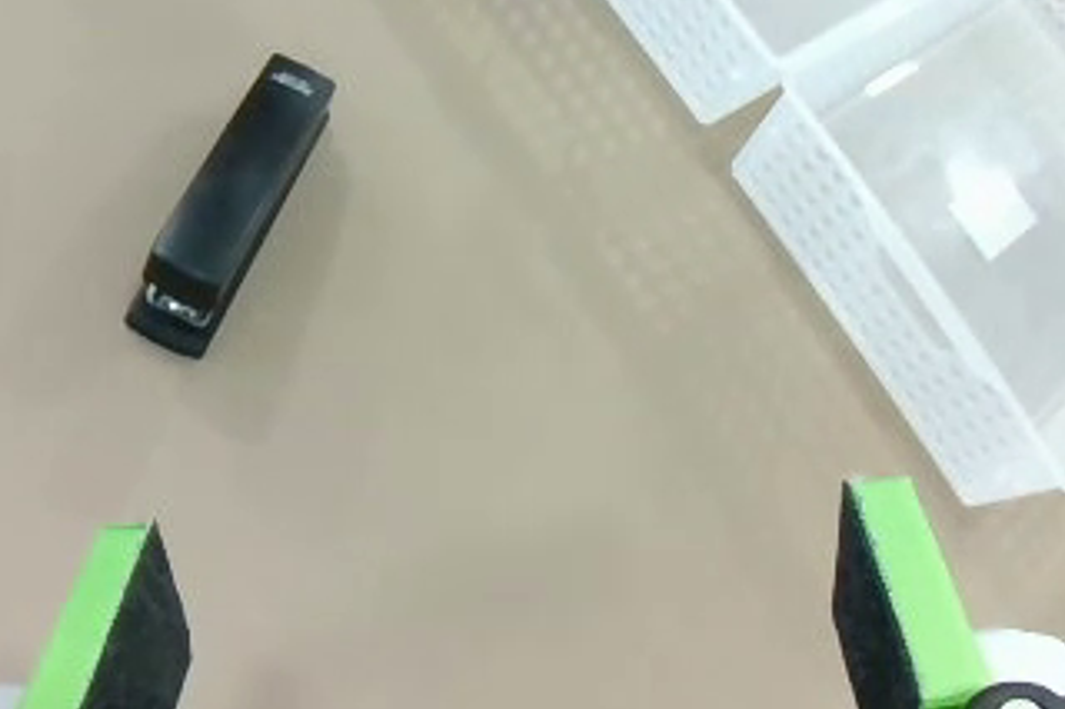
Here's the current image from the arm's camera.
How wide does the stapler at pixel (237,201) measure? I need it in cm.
I'd say 3.2 centimetres.
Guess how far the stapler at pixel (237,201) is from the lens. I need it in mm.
421 millimetres or so.
